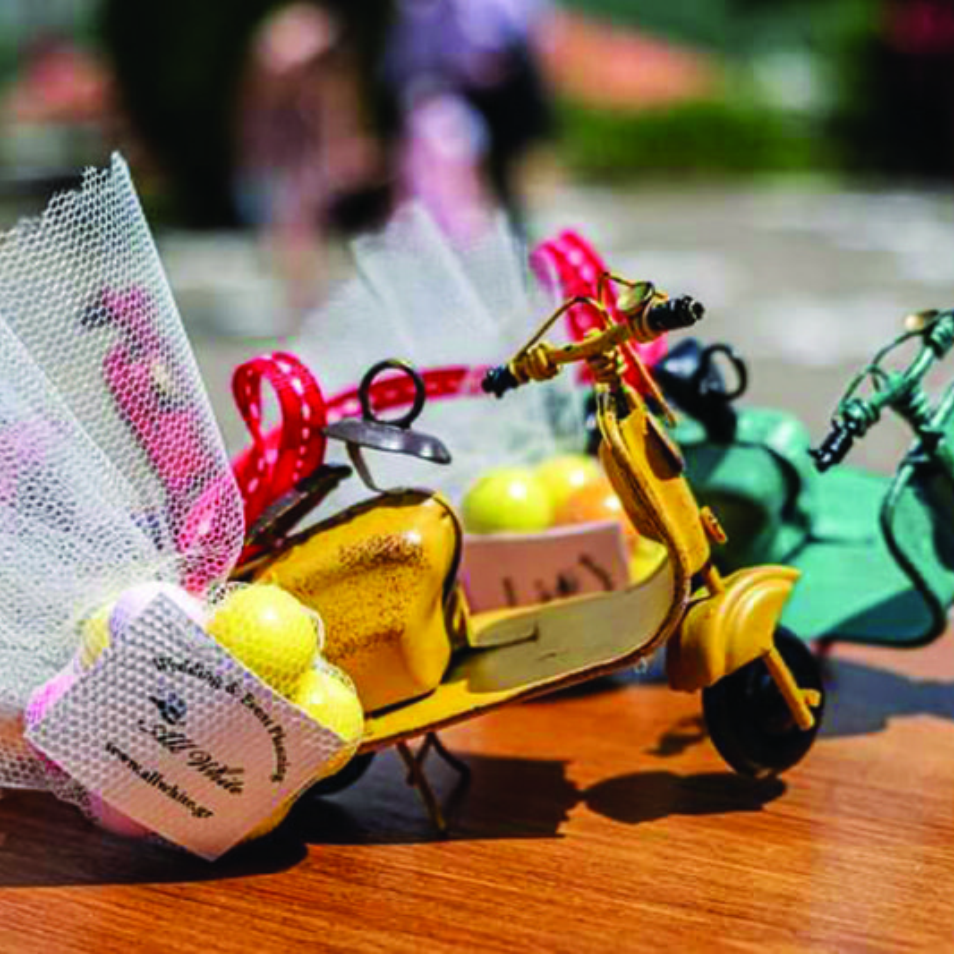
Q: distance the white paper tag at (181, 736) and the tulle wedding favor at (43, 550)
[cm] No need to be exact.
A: About 4 cm.
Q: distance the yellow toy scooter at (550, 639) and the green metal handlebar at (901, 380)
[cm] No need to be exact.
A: About 8 cm.
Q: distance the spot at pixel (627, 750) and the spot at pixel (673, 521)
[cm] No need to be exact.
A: About 8 cm.
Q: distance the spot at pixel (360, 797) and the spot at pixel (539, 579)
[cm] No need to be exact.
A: About 6 cm.
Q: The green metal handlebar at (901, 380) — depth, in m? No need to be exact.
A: About 0.50 m from the camera.
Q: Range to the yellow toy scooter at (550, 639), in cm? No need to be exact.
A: It's about 50 cm away.
